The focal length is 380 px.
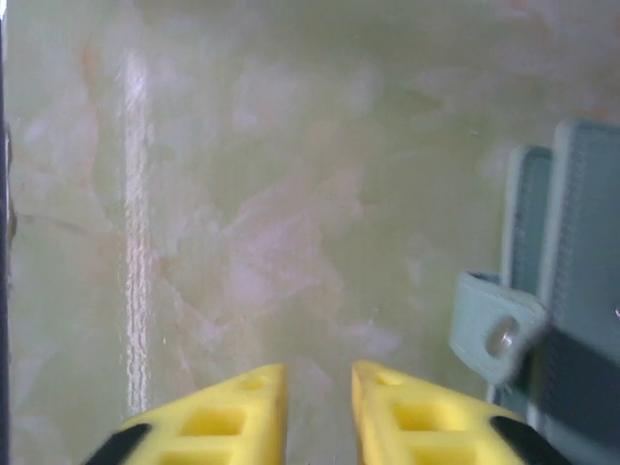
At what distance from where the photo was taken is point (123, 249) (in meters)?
0.114

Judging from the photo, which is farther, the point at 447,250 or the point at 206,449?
the point at 447,250

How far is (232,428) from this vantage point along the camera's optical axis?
72 millimetres

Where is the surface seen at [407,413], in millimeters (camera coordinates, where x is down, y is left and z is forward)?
(34, -18, 71)

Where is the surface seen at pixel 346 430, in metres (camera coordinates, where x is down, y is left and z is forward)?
(0.063, -0.011, 0.119)

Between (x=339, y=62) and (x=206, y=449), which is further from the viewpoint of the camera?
(x=339, y=62)

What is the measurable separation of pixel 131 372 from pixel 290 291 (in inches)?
2.15

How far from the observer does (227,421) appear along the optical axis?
72 millimetres

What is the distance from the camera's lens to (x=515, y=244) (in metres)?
0.120

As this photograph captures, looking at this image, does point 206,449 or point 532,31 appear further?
point 532,31

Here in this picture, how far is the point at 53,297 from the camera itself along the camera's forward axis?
113 millimetres

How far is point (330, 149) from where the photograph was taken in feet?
0.388

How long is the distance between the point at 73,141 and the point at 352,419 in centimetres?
12.2

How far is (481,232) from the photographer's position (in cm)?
12.2

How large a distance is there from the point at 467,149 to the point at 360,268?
0.170 feet

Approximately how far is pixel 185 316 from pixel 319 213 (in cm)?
5.2

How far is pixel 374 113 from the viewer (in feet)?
0.391
